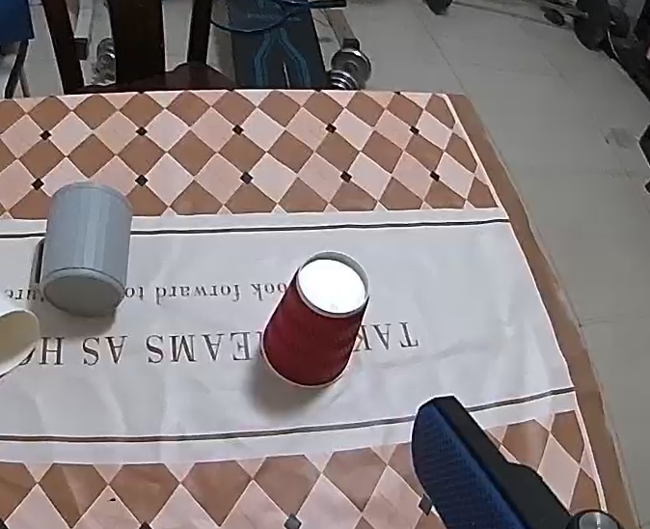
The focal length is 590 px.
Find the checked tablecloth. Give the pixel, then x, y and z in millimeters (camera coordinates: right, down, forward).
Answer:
[161,519], at (-109, 188, 393)

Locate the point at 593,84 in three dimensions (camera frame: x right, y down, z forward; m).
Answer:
(1.171, -0.703, 2.233)

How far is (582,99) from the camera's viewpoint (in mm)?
2130

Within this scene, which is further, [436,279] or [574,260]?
[574,260]

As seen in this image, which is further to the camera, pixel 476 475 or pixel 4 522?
pixel 4 522

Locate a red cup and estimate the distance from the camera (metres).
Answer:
[314, 320], 0.421 metres

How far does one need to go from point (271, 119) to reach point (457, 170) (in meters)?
0.23

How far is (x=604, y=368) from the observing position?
4.577 ft

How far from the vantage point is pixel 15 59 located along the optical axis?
1060mm

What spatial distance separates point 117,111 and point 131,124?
28 millimetres

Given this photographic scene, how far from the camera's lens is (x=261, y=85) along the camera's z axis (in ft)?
5.06

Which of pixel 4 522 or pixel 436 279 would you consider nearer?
pixel 4 522

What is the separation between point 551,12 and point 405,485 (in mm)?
2670

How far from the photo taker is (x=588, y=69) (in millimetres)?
2310

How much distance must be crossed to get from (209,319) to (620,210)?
5.547 ft

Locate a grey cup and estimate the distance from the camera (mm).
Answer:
(85, 264), 435 mm

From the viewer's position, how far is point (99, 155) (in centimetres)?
58.5

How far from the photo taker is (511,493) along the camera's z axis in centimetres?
8.7

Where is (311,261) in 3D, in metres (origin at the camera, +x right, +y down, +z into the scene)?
(-0.009, -0.002, 0.431)

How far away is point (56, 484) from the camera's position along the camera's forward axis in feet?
1.27
